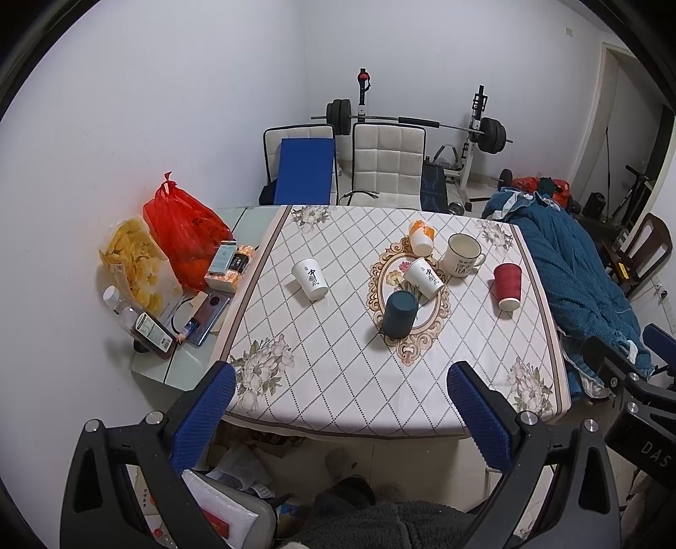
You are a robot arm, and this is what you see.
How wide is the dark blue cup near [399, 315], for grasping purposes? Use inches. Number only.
2.6
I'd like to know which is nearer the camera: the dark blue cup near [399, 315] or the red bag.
dark blue cup
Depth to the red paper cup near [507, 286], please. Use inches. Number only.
22.0
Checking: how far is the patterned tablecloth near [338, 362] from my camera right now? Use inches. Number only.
20.9
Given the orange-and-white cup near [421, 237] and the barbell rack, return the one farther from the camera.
barbell rack
